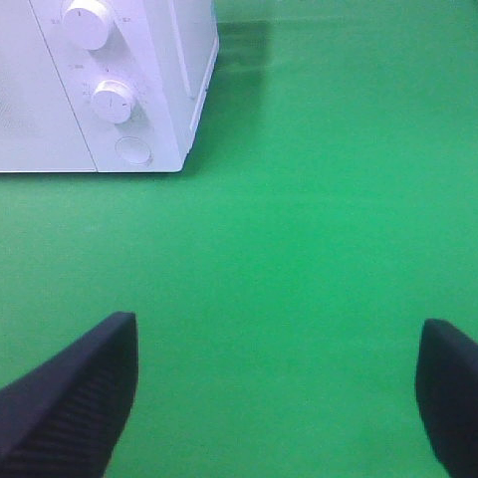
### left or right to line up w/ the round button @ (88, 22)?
Left.

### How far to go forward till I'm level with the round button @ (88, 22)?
33.7 cm.

